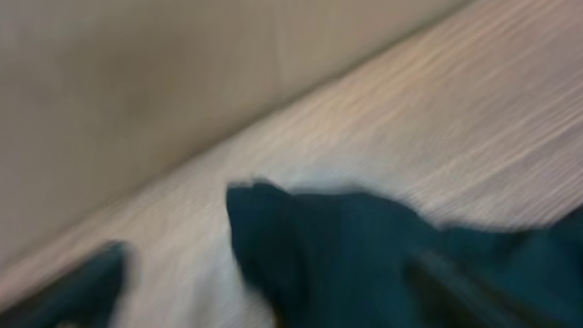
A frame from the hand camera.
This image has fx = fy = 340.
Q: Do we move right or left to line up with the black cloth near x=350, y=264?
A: right
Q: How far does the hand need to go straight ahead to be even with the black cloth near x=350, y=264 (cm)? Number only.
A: 12.3
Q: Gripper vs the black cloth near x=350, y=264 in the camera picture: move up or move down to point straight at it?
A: down
